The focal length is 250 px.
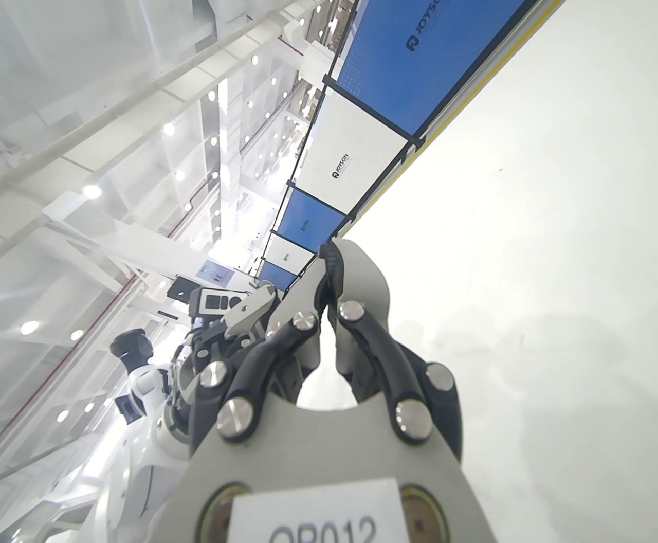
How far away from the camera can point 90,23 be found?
4.277 meters

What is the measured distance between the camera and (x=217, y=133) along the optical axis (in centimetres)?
713.7

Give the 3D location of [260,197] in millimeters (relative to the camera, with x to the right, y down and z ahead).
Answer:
(-2270, -1996, 7368)

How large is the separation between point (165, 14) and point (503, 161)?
27.958 ft

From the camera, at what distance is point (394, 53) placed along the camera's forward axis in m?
1.823

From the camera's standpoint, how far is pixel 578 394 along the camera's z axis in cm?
11.6

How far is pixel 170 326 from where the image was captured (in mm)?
6151

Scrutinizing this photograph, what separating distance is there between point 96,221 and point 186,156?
304.5 cm

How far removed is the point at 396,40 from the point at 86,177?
6.059 m

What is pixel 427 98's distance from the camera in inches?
79.28

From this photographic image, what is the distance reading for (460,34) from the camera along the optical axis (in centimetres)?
165.2

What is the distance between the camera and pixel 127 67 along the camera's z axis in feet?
16.635

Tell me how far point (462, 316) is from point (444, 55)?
2.356 meters

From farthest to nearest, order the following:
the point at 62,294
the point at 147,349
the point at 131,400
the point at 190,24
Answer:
1. the point at 190,24
2. the point at 62,294
3. the point at 147,349
4. the point at 131,400

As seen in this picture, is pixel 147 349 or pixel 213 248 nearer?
pixel 147 349

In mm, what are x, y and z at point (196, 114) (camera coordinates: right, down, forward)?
(-3772, -4025, 6352)

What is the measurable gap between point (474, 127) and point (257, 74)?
30.753 ft

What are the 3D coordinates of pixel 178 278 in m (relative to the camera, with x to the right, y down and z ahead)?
(-3.571, 0.432, 5.315)

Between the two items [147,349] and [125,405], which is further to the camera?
[147,349]

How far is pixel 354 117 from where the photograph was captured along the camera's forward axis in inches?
89.54

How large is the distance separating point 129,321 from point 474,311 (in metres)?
8.439

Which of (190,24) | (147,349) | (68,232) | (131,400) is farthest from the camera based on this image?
(190,24)

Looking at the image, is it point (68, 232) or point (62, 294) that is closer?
point (68, 232)
